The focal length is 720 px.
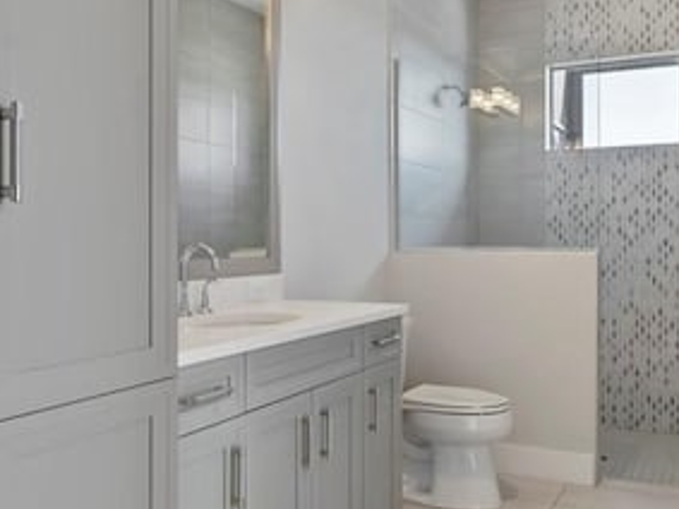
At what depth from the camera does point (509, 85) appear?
4.64 m

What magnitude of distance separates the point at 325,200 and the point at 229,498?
156cm

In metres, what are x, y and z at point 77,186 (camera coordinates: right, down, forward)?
(-0.43, -0.12, 1.25)

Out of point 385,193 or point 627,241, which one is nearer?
point 385,193

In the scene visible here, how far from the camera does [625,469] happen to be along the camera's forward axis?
3527mm

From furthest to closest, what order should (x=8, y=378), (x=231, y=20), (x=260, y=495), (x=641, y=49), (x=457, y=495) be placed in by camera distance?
1. (x=641, y=49)
2. (x=457, y=495)
3. (x=231, y=20)
4. (x=260, y=495)
5. (x=8, y=378)

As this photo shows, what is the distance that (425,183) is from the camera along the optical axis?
3.99m

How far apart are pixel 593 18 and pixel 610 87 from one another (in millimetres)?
454

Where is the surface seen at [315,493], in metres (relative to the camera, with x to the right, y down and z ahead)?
(-0.06, 0.67, 2.06)

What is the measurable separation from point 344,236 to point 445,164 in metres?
1.30

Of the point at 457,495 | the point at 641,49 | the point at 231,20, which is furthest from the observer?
the point at 641,49

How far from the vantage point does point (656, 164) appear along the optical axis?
4.21m

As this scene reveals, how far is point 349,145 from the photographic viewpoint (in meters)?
3.22

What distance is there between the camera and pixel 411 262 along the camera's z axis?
359cm

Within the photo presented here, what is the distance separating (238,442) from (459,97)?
3175 mm

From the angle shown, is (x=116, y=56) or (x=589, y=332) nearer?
(x=116, y=56)

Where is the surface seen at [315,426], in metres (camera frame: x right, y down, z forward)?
(-0.06, 0.48, 2.06)

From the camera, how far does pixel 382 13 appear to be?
11.5 ft

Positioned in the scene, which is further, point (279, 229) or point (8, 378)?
point (279, 229)

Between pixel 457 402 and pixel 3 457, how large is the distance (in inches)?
86.8

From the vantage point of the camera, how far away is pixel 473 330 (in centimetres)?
353

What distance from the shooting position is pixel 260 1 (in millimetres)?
2638

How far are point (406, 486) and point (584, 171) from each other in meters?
2.32
